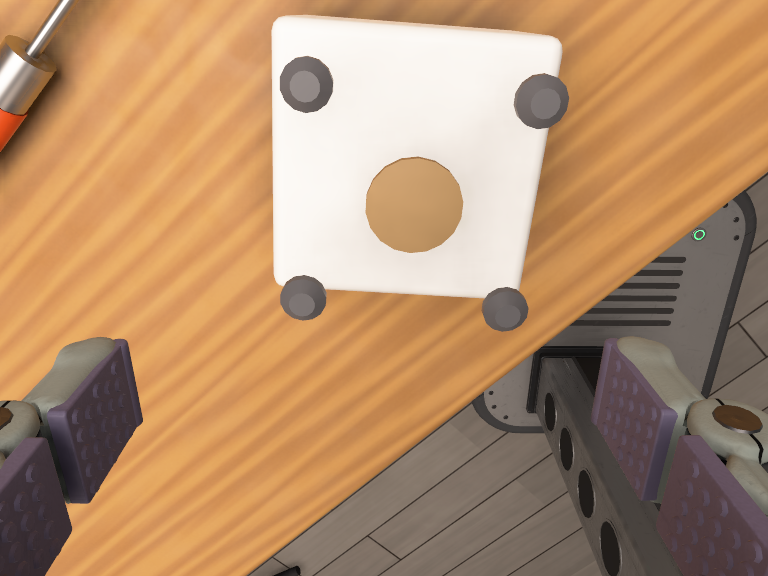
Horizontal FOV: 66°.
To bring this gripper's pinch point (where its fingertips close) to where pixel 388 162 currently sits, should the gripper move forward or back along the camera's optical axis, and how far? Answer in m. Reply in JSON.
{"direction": "forward", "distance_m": 0.120}

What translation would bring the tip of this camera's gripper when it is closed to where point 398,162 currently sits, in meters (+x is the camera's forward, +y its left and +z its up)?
(0.072, -0.009, 0.065)

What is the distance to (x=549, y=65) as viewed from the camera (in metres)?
0.243

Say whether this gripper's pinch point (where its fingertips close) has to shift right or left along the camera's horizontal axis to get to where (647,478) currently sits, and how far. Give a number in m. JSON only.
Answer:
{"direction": "right", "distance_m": 0.055}

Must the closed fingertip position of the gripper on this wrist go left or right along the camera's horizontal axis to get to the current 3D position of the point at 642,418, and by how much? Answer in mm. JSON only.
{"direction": "right", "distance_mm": 54}

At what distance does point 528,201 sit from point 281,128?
11.3cm

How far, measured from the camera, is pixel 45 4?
1.023 ft

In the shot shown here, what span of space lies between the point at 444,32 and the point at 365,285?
0.380 ft

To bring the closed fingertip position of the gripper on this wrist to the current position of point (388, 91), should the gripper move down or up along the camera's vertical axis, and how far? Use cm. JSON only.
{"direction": "up", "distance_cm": 10.2}

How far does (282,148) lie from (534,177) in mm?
111

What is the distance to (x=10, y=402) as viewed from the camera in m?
0.108

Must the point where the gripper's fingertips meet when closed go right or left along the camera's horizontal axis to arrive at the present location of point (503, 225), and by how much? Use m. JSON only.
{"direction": "right", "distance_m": 0.058}

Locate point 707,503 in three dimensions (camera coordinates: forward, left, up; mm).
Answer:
(94, -51, -34)

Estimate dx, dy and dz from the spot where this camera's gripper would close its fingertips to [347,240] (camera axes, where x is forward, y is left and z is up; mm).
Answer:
(135, 13, 43)

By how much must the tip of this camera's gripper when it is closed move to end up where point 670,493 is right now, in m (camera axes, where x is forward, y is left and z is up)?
(-0.032, -0.055, -0.016)

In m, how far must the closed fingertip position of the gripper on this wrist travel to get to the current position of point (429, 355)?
0.270

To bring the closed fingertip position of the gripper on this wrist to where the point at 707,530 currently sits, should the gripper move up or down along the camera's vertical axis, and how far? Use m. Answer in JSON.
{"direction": "down", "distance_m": 0.018}

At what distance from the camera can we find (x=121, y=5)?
312 mm

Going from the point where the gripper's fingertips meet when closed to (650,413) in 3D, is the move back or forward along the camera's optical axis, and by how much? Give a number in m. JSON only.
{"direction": "back", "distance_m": 0.027}

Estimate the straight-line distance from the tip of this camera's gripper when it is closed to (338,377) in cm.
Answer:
27.8
